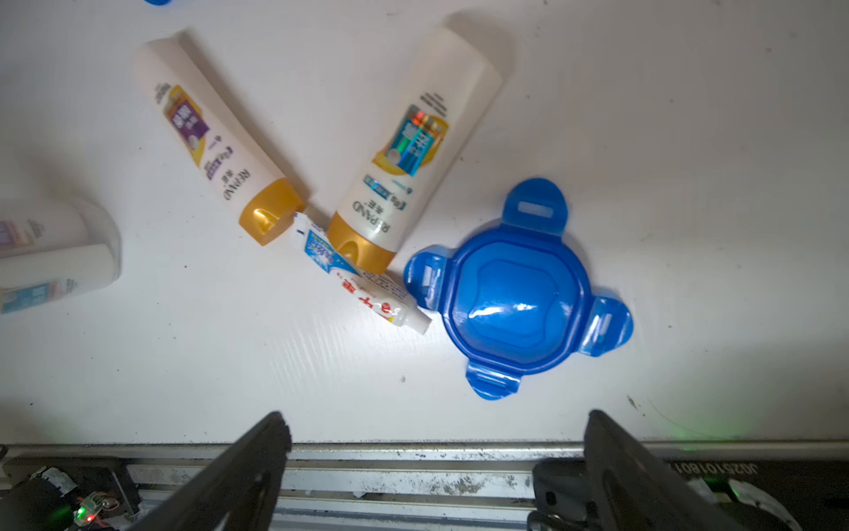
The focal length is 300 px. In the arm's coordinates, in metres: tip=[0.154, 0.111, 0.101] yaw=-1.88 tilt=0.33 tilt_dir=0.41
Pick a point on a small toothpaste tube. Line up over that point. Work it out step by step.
Small toothpaste tube: at (363, 281)
Going straight down, the gripper lands at: (466, 313)
Offset right in the picture ~ -0.063 m
Offset up in the picture ~ 0.018 m
Picture right, in the arm's axes = (cos(yaw), sin(yaw)) = (cos(-1.88), sin(-1.88)) = (-0.304, -0.953)
Picture up, in the arm's axes = (-sin(yaw), cos(yaw)) = (0.953, -0.304)
Move = offset right * picture right + offset up * picture up = -0.063 * (-0.304, -0.953) + 0.018 * (0.953, -0.304) = (0.036, 0.055) m
Goal = tip + move = (0.154, 0.111) + (0.036, 0.055) = (0.190, 0.166) m
Distance to move = sqrt(0.036**2 + 0.055**2) = 0.066 m
Lined up before moving (within 0.02 m)? 0.066 >= 0.02, so no
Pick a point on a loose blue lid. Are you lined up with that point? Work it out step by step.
Loose blue lid: at (519, 290)
Going straight down, the gripper lands at: (466, 313)
Offset right in the picture ~ 0.031 m
Offset up in the picture ~ 0.016 m
Picture right, in the arm's axes = (cos(yaw), sin(yaw)) = (cos(-1.88), sin(-1.88)) = (-0.304, -0.953)
Picture up, in the arm's axes = (-sin(yaw), cos(yaw)) = (0.953, -0.304)
Move = offset right * picture right + offset up * picture up = 0.031 * (-0.304, -0.953) + 0.016 * (0.953, -0.304) = (0.006, -0.034) m
Goal = tip + move = (0.154, 0.111) + (0.006, -0.034) = (0.160, 0.077) m
Distance to move = sqrt(0.006**2 + (-0.034)**2) = 0.035 m
Lined up (within 0.02 m)? 0.035 >= 0.02, so no
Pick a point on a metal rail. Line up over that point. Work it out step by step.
Metal rail: at (412, 464)
Going straight down, the gripper lands at: (466, 313)
Offset right in the picture ~ -0.037 m
Offset up in the picture ~ -0.120 m
Picture right, in the arm's axes = (cos(yaw), sin(yaw)) = (cos(-1.88), sin(-1.88)) = (-0.304, -0.953)
Picture up, in the arm's axes = (-sin(yaw), cos(yaw)) = (0.953, -0.304)
Move = offset right * picture right + offset up * picture up = -0.037 * (-0.304, -0.953) + (-0.120) * (0.953, -0.304) = (-0.103, 0.072) m
Goal = tip + move = (0.154, 0.111) + (-0.103, 0.072) = (0.051, 0.183) m
Distance to move = sqrt((-0.103)**2 + 0.072**2) = 0.126 m
Lined up before moving (within 0.02 m)? 0.126 >= 0.02, so no
